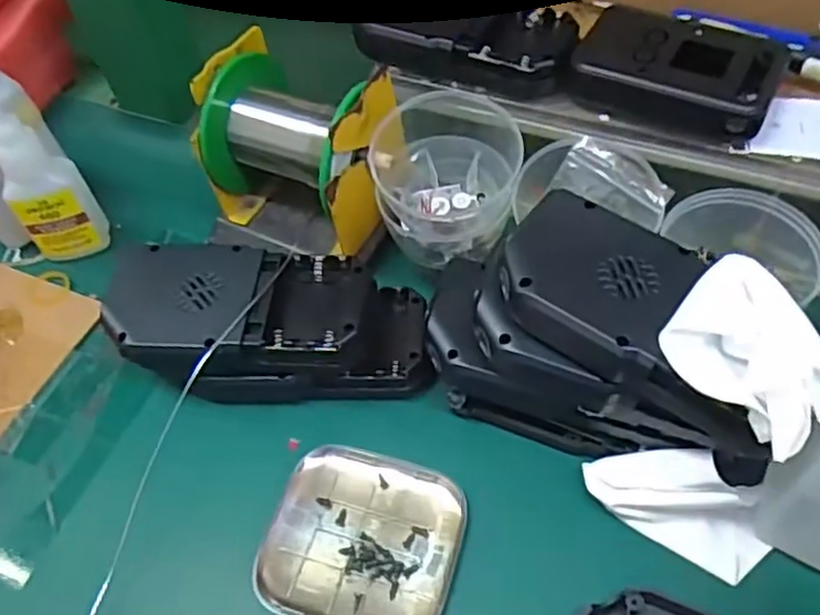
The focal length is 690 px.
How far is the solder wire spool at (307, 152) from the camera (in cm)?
35.5
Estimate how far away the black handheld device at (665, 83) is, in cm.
32.1
